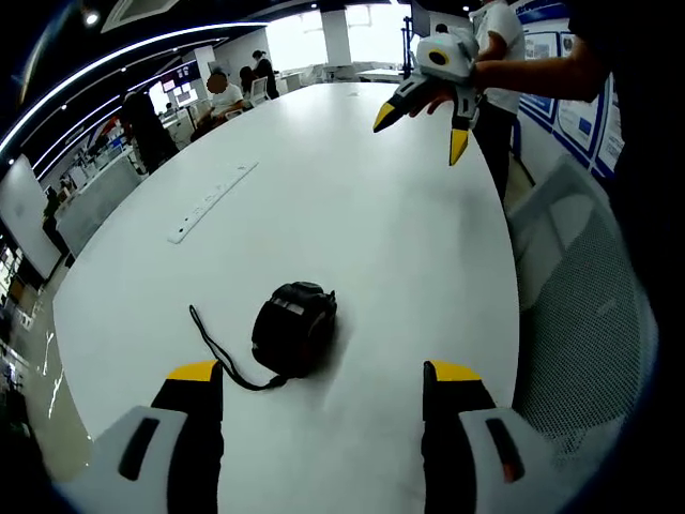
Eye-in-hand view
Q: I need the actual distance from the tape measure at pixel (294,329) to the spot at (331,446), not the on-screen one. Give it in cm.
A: They're about 13.0 centimeters apart.
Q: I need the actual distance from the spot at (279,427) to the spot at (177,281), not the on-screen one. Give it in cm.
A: They're about 27.8 centimeters apart.
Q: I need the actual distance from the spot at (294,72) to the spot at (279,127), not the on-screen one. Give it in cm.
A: They're about 557.7 centimeters apart.
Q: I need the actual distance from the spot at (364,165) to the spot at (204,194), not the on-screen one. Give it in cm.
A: They're about 38.1 centimeters apart.
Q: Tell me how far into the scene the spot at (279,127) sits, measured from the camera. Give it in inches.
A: It's roughly 27.9 inches from the lens.
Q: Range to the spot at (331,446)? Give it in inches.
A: Around 6.5 inches.
